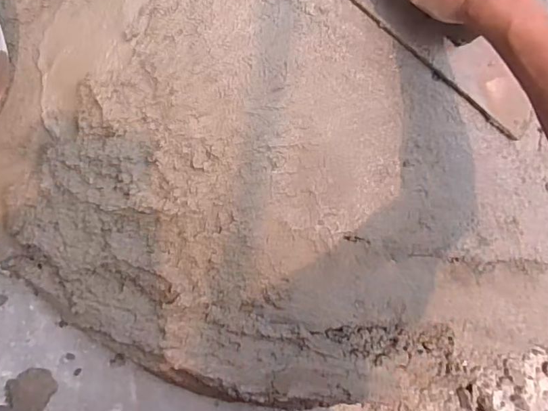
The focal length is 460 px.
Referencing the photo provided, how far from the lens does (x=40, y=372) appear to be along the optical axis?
17.58 inches

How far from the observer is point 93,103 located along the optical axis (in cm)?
40.6

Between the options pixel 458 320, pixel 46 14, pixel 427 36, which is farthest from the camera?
pixel 458 320

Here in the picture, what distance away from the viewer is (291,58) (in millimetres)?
464

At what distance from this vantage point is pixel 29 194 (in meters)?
0.406

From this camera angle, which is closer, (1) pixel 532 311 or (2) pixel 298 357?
(2) pixel 298 357

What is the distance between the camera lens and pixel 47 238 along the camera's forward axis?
0.399 meters

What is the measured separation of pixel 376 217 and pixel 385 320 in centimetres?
10.5

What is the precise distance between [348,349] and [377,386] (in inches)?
1.64

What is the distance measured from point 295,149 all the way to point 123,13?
22.4 centimetres

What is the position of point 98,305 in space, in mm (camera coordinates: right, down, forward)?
(-156, 85, 417)

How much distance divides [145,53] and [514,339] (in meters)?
0.489

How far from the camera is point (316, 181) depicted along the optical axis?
0.474 metres

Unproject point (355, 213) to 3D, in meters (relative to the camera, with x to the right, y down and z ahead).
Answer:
(0.082, 0.005, 0.484)

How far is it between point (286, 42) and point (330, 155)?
126mm

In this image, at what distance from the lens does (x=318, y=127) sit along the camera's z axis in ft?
1.549

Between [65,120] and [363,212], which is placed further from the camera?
[363,212]

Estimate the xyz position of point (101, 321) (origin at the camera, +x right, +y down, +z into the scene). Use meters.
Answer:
(-0.153, 0.099, 0.419)

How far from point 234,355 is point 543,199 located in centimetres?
37.2

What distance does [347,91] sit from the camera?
0.476 metres

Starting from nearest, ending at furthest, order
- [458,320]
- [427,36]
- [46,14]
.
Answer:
[46,14]
[427,36]
[458,320]

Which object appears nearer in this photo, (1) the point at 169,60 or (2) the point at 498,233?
(1) the point at 169,60

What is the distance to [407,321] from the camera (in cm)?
50.9
